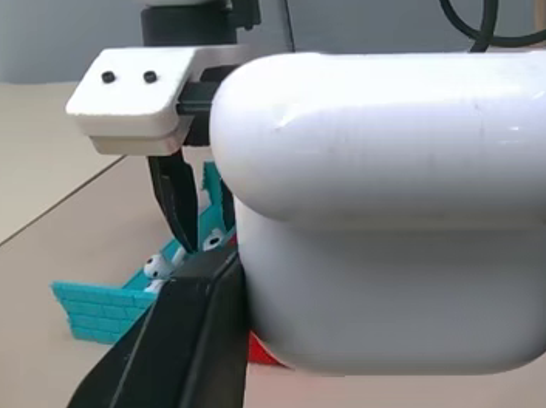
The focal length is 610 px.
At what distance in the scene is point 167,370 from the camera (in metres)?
0.07

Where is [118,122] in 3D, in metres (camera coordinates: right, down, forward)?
(-0.060, -0.032, 0.251)

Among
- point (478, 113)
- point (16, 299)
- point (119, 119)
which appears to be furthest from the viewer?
point (16, 299)

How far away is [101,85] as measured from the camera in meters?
0.26

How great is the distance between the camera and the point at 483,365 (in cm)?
8.6

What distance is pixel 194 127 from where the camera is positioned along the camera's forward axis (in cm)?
27.1

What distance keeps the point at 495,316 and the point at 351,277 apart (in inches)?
0.84

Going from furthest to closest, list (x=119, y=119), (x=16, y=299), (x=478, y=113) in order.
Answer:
(x=16, y=299) → (x=119, y=119) → (x=478, y=113)

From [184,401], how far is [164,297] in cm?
1.7

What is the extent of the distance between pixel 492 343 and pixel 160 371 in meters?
0.05

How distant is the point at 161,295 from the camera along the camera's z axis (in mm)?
78

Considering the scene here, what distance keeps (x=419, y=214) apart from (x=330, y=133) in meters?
0.01

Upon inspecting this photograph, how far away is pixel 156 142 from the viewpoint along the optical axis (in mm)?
256

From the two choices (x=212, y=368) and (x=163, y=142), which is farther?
(x=163, y=142)

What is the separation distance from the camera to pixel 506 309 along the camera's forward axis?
82mm

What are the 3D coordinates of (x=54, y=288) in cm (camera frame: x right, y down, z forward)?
(-10.4, 4.1, 30.2)

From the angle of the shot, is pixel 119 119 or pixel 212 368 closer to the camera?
pixel 212 368

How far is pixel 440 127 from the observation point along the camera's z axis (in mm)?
67

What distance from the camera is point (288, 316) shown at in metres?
0.09

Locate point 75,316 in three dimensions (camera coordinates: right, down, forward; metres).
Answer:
(-0.096, 0.056, 0.308)

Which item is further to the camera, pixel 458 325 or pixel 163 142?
pixel 163 142
